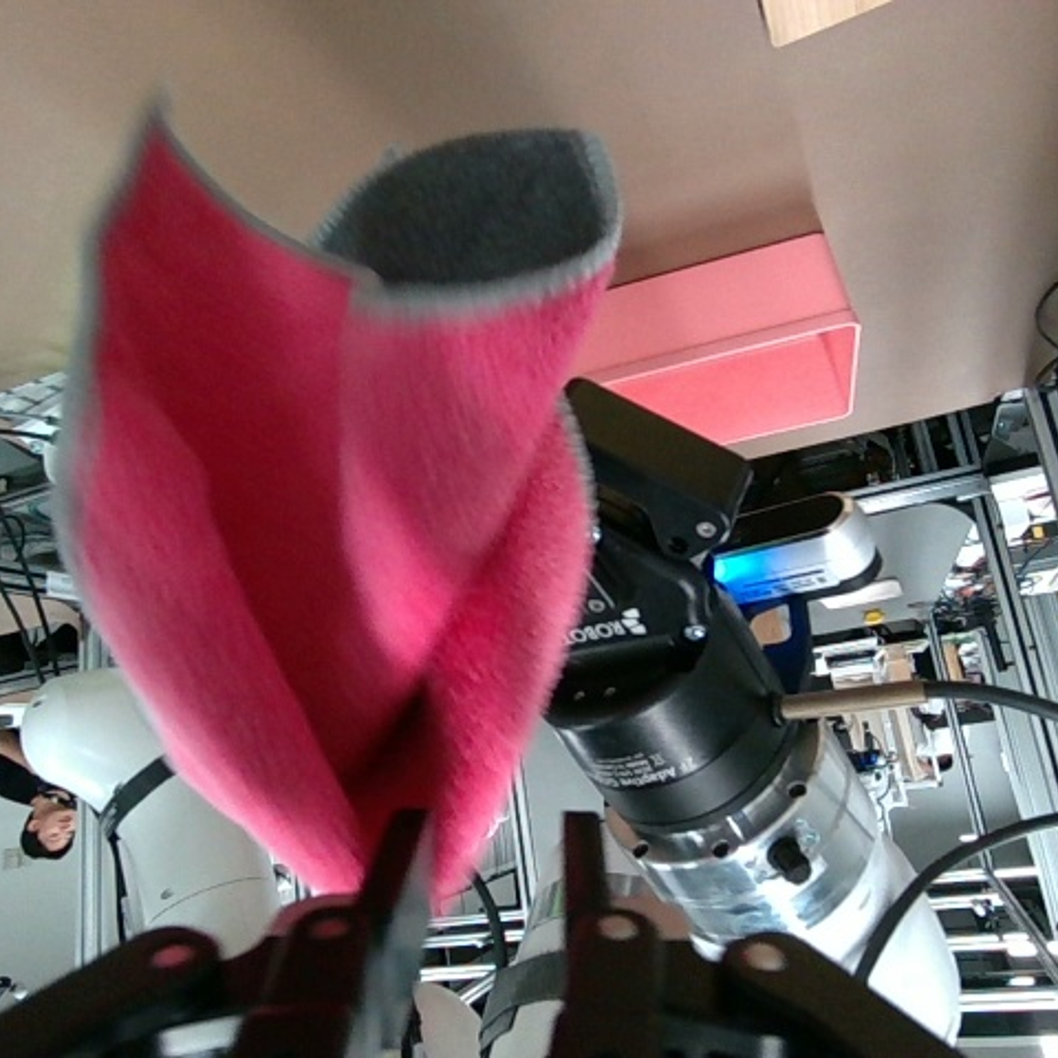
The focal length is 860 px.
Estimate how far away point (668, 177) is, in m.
0.69
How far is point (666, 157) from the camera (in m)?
0.66
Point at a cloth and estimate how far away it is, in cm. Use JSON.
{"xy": [325, 519], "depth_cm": 15.5}
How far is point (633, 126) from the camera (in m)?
0.62
